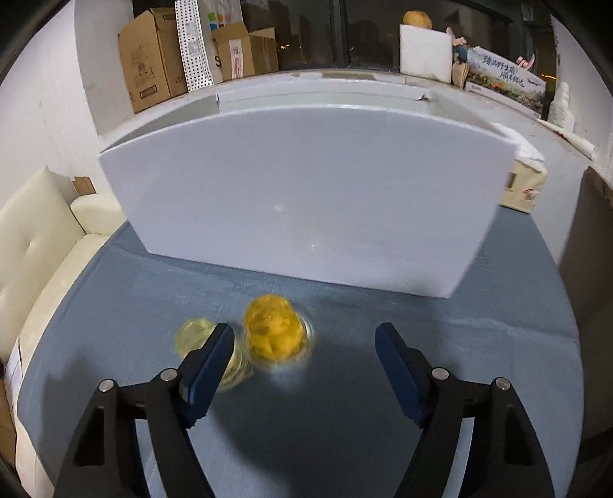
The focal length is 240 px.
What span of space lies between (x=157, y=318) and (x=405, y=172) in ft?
0.634

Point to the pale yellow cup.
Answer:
(193, 335)

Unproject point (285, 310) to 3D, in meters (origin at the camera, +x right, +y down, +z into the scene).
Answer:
(-0.009, 0.025, 0.128)

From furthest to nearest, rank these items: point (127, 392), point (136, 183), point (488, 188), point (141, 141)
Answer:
point (136, 183)
point (141, 141)
point (488, 188)
point (127, 392)

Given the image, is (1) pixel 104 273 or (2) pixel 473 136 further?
(1) pixel 104 273

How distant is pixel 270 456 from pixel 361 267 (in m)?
0.126

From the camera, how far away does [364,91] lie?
0.215 metres

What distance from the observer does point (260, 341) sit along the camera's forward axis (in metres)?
0.124

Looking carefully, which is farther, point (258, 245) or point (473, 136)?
point (258, 245)

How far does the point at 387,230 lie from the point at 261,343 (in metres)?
0.092

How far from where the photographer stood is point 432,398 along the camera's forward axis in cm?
6.2

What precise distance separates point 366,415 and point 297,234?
0.370 ft

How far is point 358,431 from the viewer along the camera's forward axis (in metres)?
0.102

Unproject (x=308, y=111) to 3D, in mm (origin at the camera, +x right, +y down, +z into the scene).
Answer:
(3, -63, 83)

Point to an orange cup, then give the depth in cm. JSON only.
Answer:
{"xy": [275, 332], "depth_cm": 12.3}

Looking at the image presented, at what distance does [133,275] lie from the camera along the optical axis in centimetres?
19.3

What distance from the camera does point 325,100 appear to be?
23.6 cm

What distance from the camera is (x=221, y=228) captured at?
5.99 inches

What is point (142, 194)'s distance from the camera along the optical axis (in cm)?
14.5

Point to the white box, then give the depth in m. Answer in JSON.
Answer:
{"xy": [307, 199], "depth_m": 0.119}
